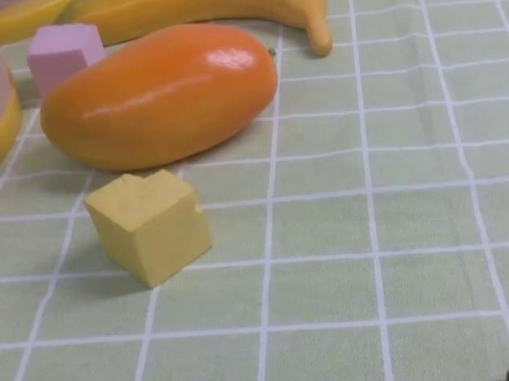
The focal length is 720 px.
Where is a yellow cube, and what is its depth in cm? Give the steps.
Location: (145, 210)
Edge pixels: (124, 174), (179, 270)
Span in the image = sqrt((179 - 124)^2 + (270 - 174)^2) = 111 px
Actual span: about 5.0 cm
Distance from the camera = focal length * actual span / span in the image = 720 * 5.0 / 111 = 32.4 cm
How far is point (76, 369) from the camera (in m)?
0.291
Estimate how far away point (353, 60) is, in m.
0.447
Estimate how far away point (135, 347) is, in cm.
29.7
